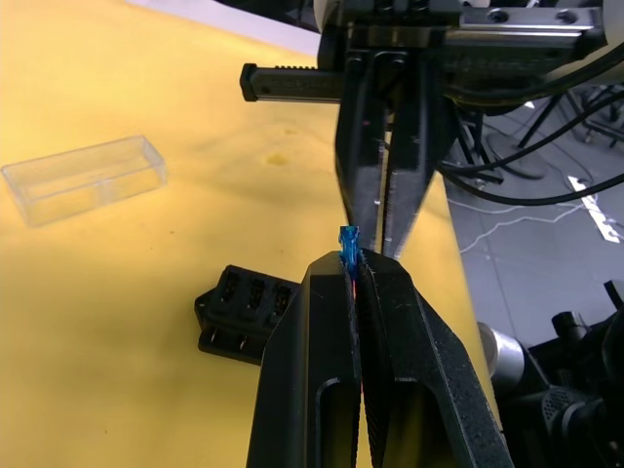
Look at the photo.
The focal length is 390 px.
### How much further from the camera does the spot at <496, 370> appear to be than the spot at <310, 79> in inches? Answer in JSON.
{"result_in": 9.5}

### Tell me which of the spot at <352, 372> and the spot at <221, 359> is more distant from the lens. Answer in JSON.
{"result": "spot at <221, 359>"}

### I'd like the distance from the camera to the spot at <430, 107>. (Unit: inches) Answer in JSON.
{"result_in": 4.7}

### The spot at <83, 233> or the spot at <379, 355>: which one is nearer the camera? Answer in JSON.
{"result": "spot at <379, 355>"}

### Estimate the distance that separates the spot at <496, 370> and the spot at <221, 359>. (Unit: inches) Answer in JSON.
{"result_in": 12.8}

